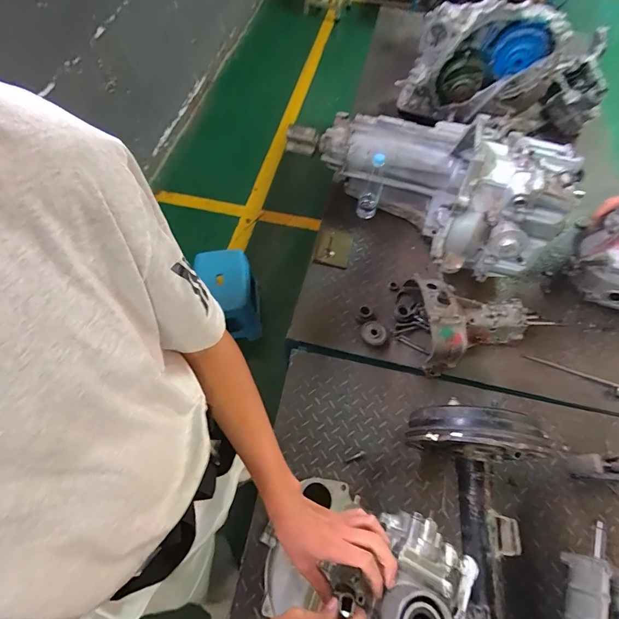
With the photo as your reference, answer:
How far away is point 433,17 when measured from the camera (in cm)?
102.7

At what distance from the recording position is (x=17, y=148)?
198 millimetres

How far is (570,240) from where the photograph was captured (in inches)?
43.50

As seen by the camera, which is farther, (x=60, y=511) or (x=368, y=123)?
(x=368, y=123)

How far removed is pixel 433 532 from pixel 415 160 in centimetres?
94.7

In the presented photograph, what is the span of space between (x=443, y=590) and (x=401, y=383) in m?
0.529

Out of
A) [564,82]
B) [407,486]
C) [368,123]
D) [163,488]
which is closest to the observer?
[163,488]

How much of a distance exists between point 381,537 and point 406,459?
45.1 cm

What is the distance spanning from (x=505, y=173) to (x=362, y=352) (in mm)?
542

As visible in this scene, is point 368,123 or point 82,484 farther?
point 368,123

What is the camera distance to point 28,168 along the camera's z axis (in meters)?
0.201

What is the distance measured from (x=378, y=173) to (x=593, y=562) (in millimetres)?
1055

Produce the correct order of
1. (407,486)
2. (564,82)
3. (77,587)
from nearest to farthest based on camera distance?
(77,587) → (407,486) → (564,82)

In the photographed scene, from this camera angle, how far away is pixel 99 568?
1.057 ft

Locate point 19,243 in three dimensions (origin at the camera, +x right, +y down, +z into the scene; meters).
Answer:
(-0.178, -0.041, 0.208)

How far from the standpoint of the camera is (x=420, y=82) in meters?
1.142

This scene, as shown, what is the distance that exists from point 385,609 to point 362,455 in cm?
45.2

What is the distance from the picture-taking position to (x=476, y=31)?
3.229ft

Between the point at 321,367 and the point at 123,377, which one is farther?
the point at 321,367

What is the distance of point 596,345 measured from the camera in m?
0.951

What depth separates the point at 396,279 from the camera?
103.7cm

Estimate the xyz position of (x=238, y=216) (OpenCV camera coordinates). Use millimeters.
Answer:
(-422, -551, 1999)

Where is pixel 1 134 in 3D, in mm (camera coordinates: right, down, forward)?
(-176, -100, 193)
